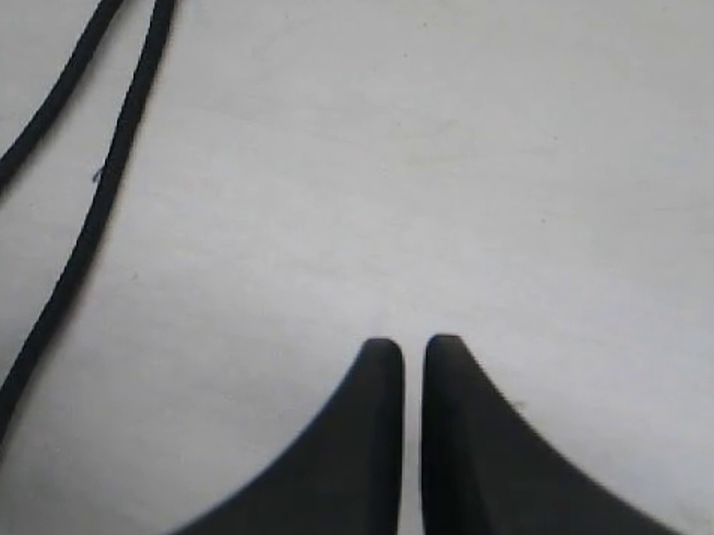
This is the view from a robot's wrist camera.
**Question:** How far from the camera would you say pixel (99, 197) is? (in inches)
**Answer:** 10.2

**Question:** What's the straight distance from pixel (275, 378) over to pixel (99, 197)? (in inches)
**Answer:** 3.4

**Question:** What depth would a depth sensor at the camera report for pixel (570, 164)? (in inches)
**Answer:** 9.8

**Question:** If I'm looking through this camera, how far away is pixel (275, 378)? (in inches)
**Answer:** 9.7

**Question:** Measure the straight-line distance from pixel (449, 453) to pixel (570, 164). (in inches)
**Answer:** 7.3

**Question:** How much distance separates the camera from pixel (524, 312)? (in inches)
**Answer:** 9.6

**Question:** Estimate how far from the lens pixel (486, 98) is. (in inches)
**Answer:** 10.1

